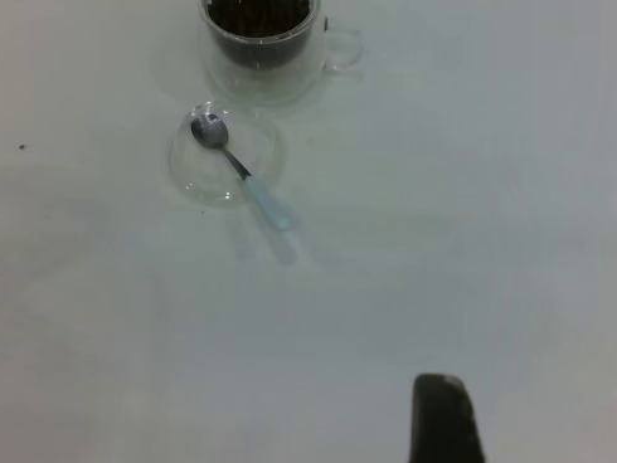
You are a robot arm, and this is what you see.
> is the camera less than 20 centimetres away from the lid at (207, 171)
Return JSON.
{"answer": false}
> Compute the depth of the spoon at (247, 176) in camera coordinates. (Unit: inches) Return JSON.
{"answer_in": 21.8}
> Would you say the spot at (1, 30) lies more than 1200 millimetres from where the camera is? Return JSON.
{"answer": false}
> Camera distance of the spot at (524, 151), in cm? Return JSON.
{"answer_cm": 57.1}
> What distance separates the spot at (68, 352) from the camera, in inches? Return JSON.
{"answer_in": 19.0}
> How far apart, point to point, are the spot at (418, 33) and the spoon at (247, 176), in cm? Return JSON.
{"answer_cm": 19.7}
